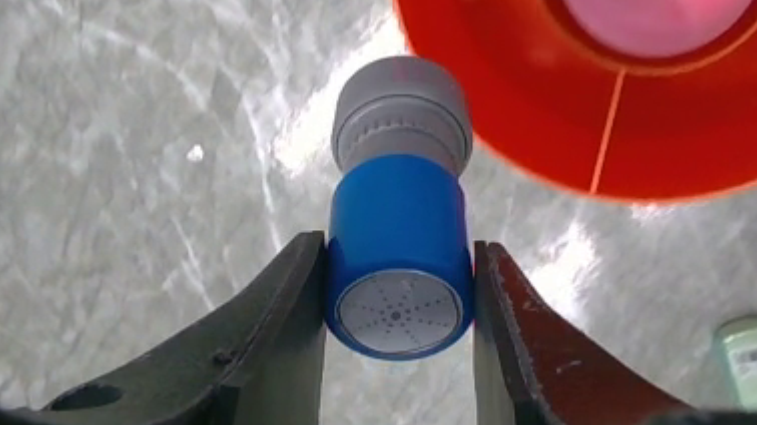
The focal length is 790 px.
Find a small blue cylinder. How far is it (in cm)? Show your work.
Pixel: (397, 303)
Endpoints: (399, 155), (399, 359)
Apparent size = 359 - 155 = 204 px
Physical size ≈ 3.9 cm
Distance = focal length * physical size / apparent size = 790 * 3.9 / 204 = 15.1 cm
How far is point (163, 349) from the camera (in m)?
0.090
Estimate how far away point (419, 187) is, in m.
0.150
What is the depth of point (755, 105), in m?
0.247
